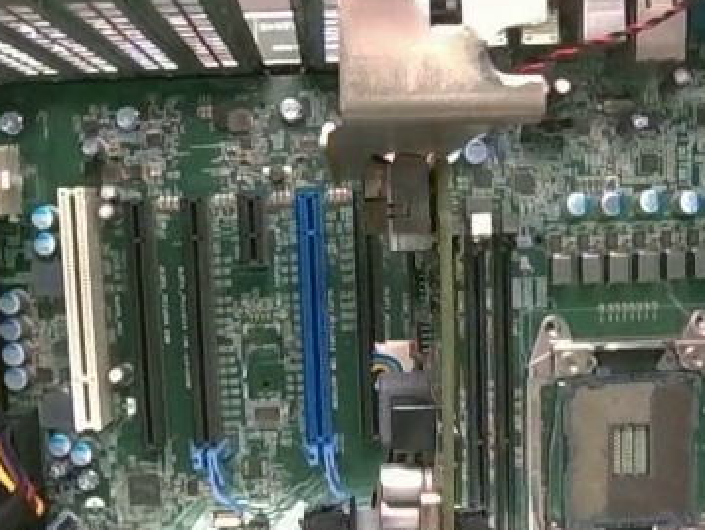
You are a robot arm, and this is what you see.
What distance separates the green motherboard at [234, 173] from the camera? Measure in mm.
281
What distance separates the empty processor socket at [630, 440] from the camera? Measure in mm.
287
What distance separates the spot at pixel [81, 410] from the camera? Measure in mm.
270
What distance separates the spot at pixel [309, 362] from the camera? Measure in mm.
277
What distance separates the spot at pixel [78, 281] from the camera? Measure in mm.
269
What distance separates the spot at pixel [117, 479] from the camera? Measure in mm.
284
